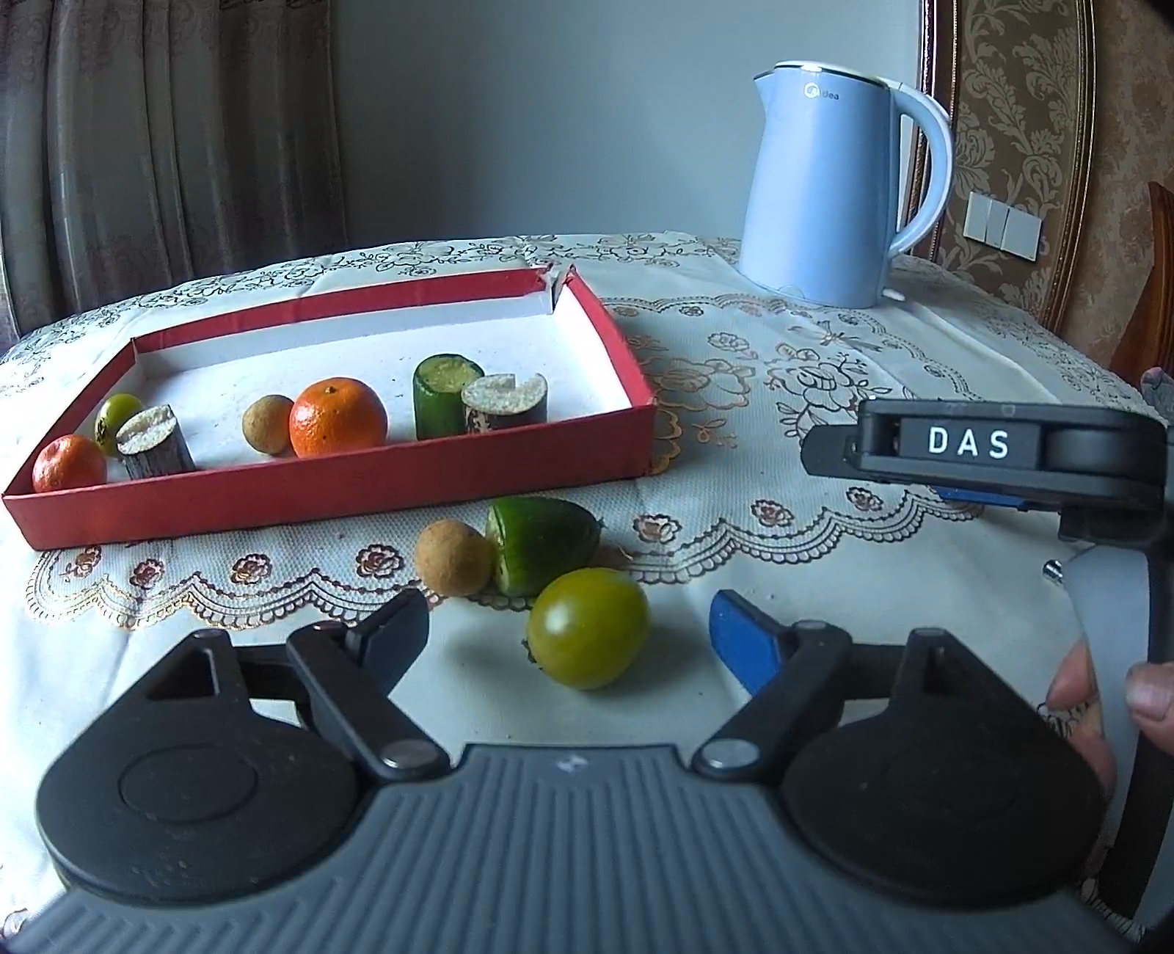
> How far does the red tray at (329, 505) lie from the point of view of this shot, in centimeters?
Approximately 19.5 cm.
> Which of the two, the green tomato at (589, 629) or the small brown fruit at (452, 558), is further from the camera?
The small brown fruit.
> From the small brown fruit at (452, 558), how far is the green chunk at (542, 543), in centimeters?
Approximately 2.8 cm.
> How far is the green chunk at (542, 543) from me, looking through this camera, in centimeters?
Approximately 16.9 cm.
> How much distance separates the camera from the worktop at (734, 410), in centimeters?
Approximately 27.9 cm.
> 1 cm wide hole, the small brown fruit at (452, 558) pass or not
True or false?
False.
